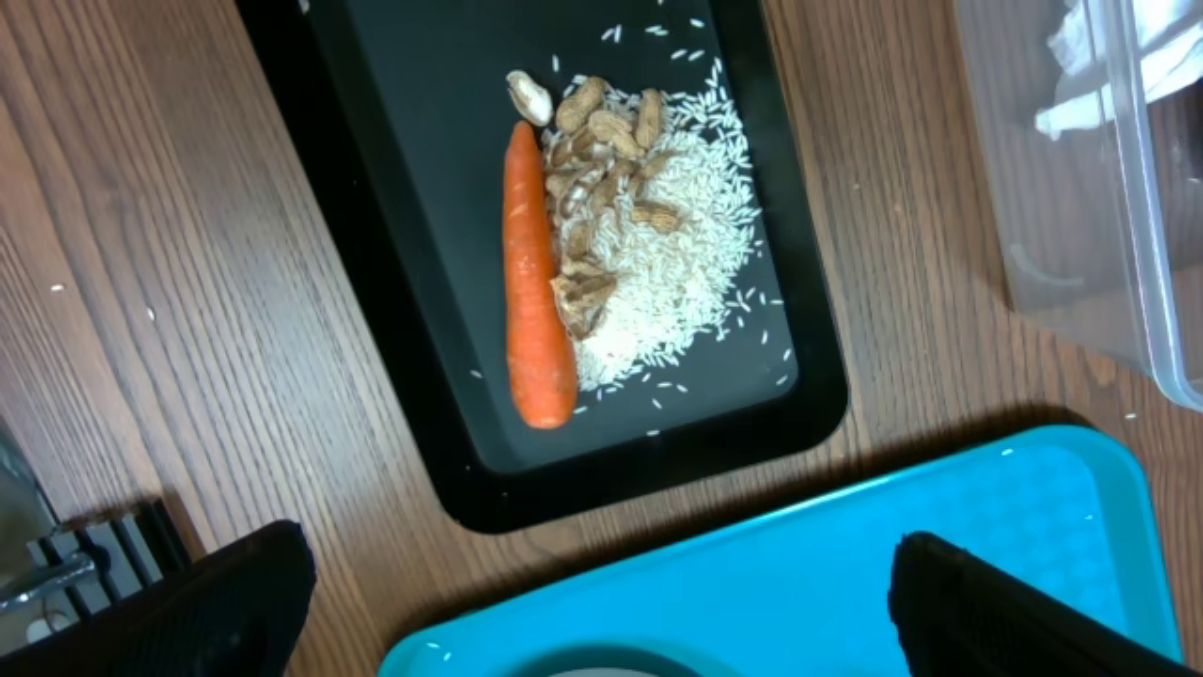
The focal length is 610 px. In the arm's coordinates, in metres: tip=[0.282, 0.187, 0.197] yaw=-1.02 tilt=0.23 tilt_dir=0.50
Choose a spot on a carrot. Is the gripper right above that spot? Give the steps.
Carrot: at (540, 358)
Where the gripper would land: (598, 326)
Offset right in the picture ≈ -0.024 m
Offset up in the picture ≈ -0.013 m
Picture right, in the arm's axes = (cos(yaw), sin(yaw)) = (cos(-1.02), sin(-1.02)) = (0.523, -0.852)
Picture up, in the arm's axes = (-sin(yaw), cos(yaw)) = (0.852, 0.523)
Move = offset right · picture right + offset up · picture up = -0.024 · (0.523, -0.852) + (-0.013) · (0.852, 0.523) = (-0.024, 0.014) m
Target = tip + move = (0.282, 0.187) + (-0.024, 0.014) = (0.258, 0.201) m
Distance to move = √((-0.024)² + 0.014²) = 0.028 m
Lined up (within 0.02 m)? 0.028 ≥ 0.02, so no
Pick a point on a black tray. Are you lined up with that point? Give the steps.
Black tray: at (386, 68)
Where the gripper would land: (598, 326)
Offset right in the picture ≈ -0.094 m
Offset up in the picture ≈ 0.111 m
Picture right, in the arm's axes = (cos(yaw), sin(yaw)) = (cos(-1.02), sin(-1.02)) = (0.523, -0.852)
Picture up, in the arm's axes = (-sin(yaw), cos(yaw)) = (0.852, 0.523)
Move = offset right · picture right + offset up · picture up = -0.094 · (0.523, -0.852) + 0.111 · (0.852, 0.523) = (0.045, 0.138) m
Target = tip + move = (0.282, 0.187) + (0.045, 0.138) = (0.327, 0.325) m
Distance to move = √(0.045² + 0.138²) = 0.145 m
Lined up (within 0.02 m)? 0.145 ≥ 0.02, so no
